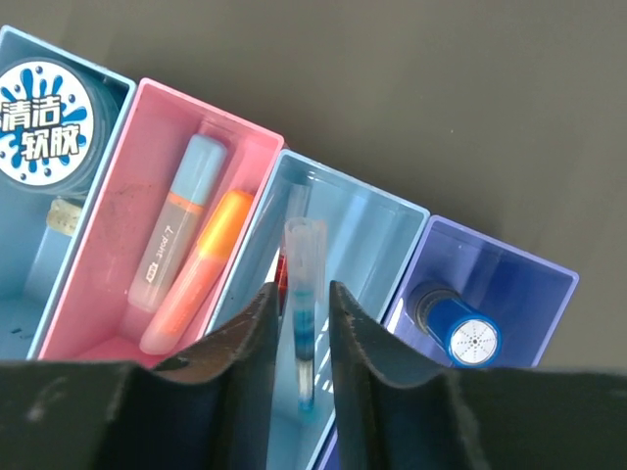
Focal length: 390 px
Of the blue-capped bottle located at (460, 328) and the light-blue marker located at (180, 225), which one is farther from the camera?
light-blue marker
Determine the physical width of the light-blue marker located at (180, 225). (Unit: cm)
2.3
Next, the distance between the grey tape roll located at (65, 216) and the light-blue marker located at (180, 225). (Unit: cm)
7.9
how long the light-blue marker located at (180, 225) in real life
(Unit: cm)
11.6
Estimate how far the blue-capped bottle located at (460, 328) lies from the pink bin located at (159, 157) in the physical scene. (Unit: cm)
18.2
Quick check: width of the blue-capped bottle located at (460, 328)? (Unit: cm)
2.5
